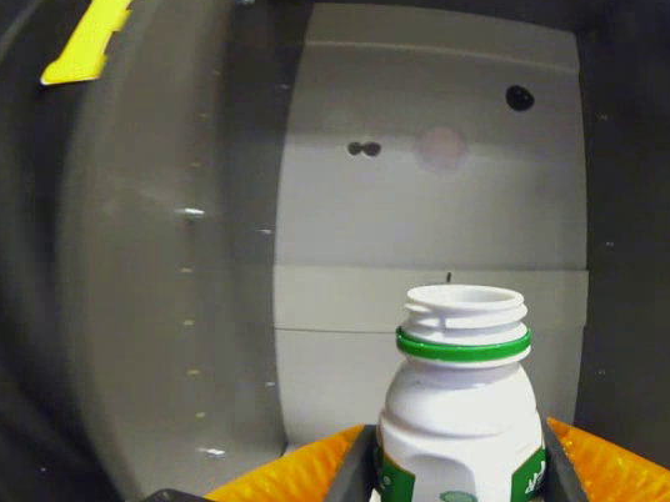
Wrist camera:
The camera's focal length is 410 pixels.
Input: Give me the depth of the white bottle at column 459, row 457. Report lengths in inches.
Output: 3.7
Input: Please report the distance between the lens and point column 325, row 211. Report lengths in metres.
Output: 0.413
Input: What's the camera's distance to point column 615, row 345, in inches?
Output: 12.7
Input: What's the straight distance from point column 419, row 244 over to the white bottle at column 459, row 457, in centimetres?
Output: 32.8
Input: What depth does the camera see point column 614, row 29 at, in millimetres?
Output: 298
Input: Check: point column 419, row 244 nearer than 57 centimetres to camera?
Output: Yes
